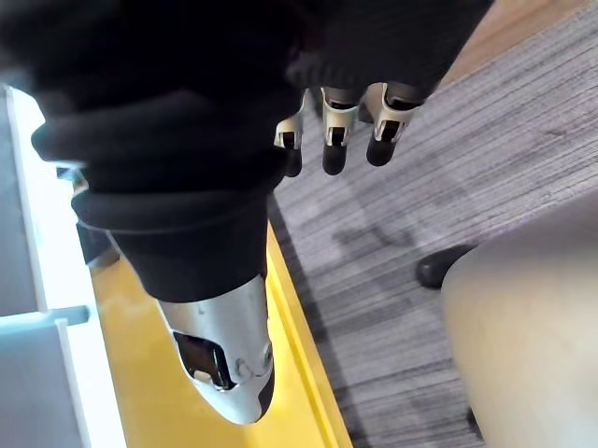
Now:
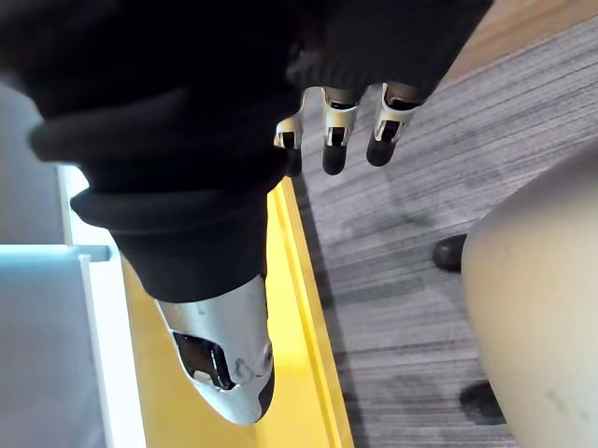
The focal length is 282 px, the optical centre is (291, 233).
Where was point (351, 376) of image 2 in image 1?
[356, 412]
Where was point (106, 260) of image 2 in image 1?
[85, 322]
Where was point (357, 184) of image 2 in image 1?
[333, 213]
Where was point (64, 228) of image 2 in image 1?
[37, 292]
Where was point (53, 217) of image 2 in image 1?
[24, 282]
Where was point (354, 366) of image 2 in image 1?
[357, 400]
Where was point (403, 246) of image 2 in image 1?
[386, 269]
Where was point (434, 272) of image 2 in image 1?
[421, 291]
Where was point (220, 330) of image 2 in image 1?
on the gripper
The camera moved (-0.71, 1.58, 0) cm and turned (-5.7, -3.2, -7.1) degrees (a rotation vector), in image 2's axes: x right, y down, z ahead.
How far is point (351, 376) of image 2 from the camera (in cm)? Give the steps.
Same point in image 1: (356, 412)
Lens distortion: small
Corrected for the turn = (356, 412) rotated by (5.7, 3.2, 7.1) degrees = (349, 384)
Disparity in y = 384 − 376 = 8 px, too small to triangulate
Depth by eye ≈ 62.8 cm
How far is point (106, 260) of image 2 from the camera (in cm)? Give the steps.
Same point in image 1: (85, 322)
Lens distortion: small
Corrected for the turn = (85, 322) rotated by (5.7, 3.2, 7.1) degrees = (105, 266)
Disparity in y = 266 − 260 = 6 px, too small to triangulate
Depth by eye ≈ 96.3 cm
